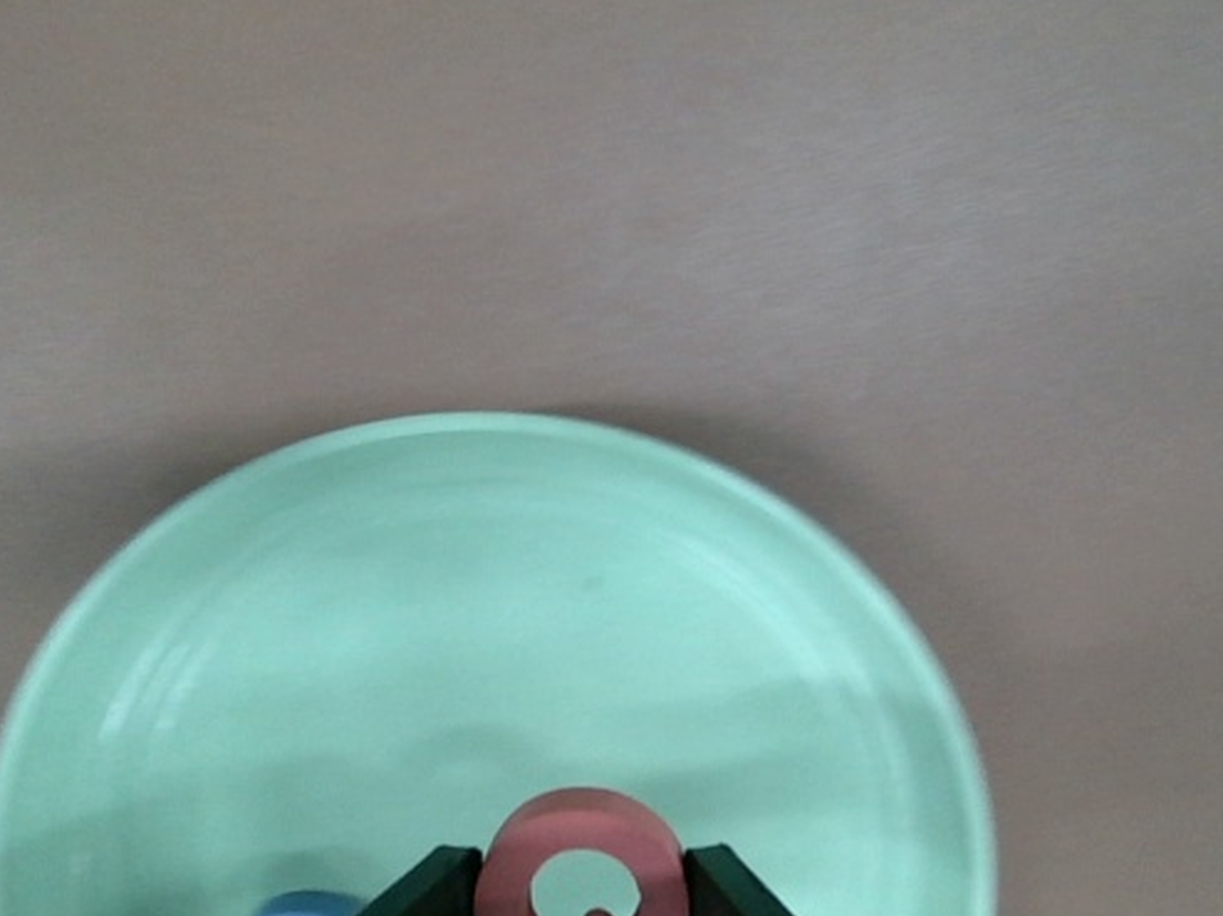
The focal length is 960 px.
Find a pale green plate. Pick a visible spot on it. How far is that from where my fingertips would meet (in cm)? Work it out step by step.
Where the fingertips would meet: at (583, 877), depth ~ 16.4 cm
Pale green plate: at (412, 625), depth ~ 19.9 cm
Forward = object depth - fingertip depth = 19.9 - 16.4 = 3.5 cm
Right of the fingertips ~ -3.8 cm
Down from the fingertips ~ -4.0 cm
Distance = sqrt(forward**2 + right**2 + down**2) = sqrt(3.5**2 + (-3.8)**2 + (-4.0)**2) = 6.5 cm
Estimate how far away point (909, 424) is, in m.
0.199
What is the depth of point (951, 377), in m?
0.198
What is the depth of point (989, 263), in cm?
19.4
